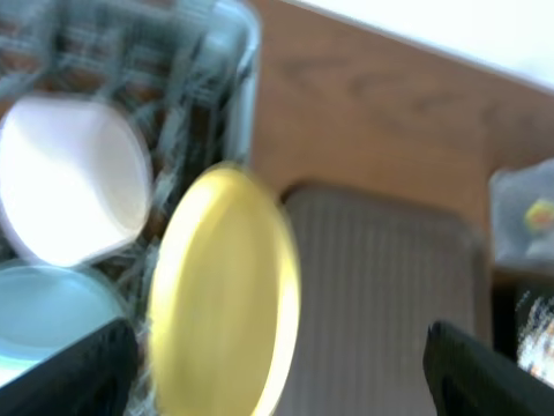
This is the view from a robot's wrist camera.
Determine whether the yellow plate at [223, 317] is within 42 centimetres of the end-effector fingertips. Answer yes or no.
Yes.
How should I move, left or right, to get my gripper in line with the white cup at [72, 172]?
Left.
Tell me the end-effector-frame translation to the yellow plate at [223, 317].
Left: 3.8 centimetres, then down: 11.6 centimetres, then forward: 13.6 centimetres.
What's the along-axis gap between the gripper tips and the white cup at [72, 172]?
13.4 centimetres.
